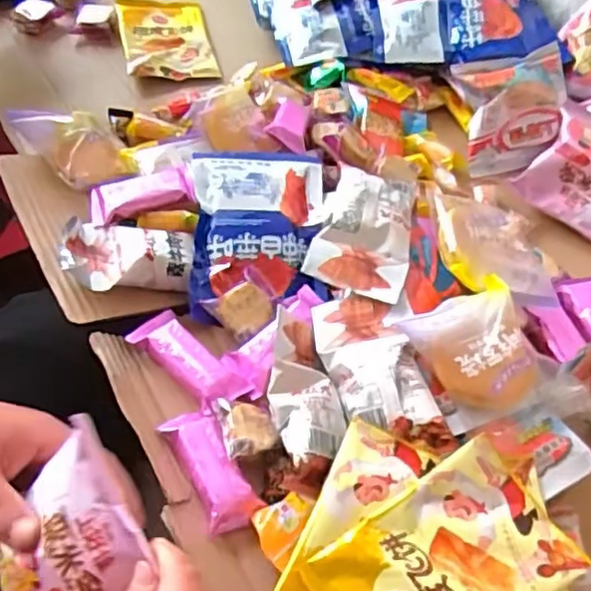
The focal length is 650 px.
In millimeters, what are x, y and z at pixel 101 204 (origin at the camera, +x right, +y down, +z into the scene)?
(-170, -78, 568)

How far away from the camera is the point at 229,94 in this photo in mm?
672

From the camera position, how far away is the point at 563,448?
1.512ft

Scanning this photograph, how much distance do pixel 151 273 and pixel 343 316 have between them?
0.162 m

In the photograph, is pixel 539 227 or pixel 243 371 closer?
pixel 243 371

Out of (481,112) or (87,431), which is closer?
(87,431)

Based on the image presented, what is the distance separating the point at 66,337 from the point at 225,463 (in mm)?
161

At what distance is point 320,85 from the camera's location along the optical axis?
732mm

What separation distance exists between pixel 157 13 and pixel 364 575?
697mm

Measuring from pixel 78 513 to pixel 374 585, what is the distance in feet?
0.595

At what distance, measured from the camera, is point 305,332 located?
1.652 ft

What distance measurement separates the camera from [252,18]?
799mm

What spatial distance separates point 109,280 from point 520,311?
33.4 centimetres

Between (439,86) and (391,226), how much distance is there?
0.289 m

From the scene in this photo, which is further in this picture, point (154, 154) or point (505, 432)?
point (154, 154)

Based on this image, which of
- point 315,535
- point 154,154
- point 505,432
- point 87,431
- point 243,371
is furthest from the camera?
point 154,154

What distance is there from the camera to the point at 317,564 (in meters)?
0.390

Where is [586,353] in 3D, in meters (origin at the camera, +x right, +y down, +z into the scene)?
(0.219, 0.045, 0.500)

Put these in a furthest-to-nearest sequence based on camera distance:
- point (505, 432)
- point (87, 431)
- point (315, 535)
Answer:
point (505, 432) > point (315, 535) > point (87, 431)

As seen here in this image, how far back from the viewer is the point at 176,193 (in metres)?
0.579

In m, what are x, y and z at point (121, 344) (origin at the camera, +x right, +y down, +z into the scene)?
(-0.139, 0.039, 0.510)

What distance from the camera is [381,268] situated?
1.705 ft

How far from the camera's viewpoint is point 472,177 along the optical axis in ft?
2.207
